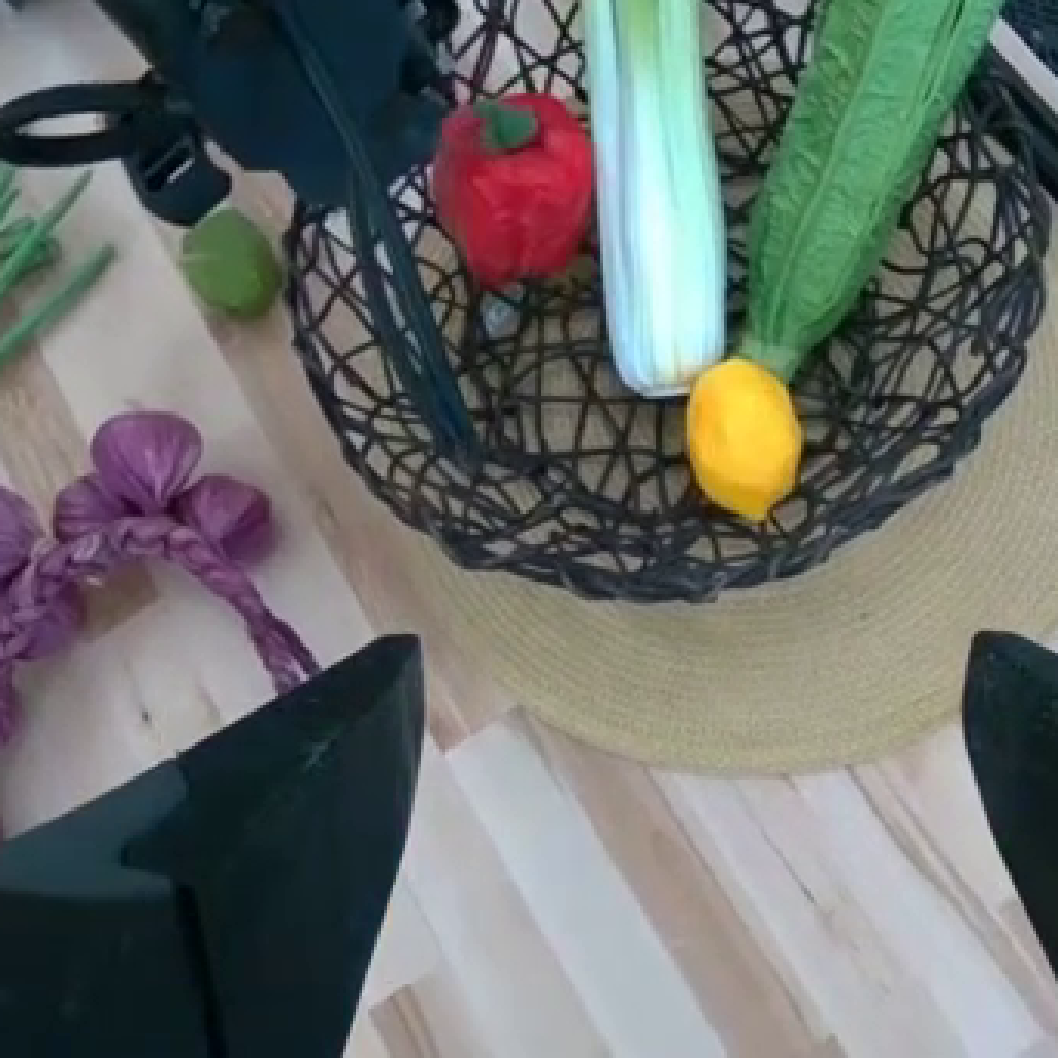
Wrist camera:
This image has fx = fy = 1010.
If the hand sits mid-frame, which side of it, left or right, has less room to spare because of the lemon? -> right
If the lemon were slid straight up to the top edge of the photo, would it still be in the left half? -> no
